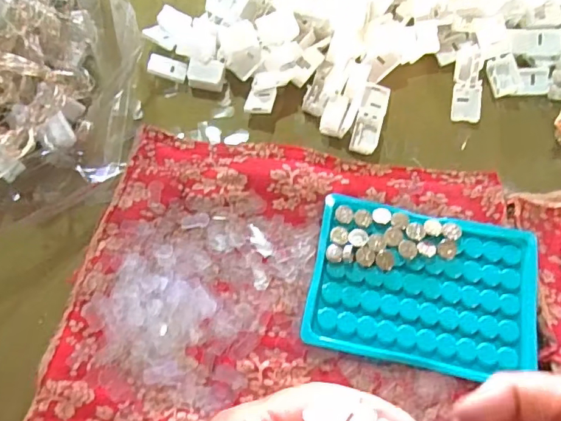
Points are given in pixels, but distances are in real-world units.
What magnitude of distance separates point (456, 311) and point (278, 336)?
0.347 feet

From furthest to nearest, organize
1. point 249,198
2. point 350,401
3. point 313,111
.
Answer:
point 313,111 → point 249,198 → point 350,401

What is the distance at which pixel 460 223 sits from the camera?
298mm

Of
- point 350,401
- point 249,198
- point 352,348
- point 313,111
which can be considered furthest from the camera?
point 313,111

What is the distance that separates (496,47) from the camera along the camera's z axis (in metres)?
0.346

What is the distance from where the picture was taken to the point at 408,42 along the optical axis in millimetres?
348

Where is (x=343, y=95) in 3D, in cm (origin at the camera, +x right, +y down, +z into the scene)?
(4.4, -8.0, 33.2)

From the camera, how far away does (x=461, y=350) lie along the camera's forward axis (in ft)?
0.885

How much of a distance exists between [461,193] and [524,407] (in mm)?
153

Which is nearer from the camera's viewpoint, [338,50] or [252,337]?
[252,337]

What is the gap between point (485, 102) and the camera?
0.349 metres

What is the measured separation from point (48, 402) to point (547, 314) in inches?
11.44

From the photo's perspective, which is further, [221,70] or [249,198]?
[221,70]

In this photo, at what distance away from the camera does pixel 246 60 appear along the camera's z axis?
1.123ft

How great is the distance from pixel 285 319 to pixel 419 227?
0.099m

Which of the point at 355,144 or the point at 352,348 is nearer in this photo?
the point at 352,348

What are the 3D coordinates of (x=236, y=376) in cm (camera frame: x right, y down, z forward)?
(-2.5, 9.4, 26.7)

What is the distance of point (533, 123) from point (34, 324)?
0.361m

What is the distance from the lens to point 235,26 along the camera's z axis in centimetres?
33.2

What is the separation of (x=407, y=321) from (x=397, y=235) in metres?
0.051

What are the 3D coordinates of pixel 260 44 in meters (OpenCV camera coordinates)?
(-0.015, -0.118, 0.338)

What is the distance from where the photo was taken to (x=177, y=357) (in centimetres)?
26.8

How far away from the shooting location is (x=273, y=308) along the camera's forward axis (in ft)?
0.919
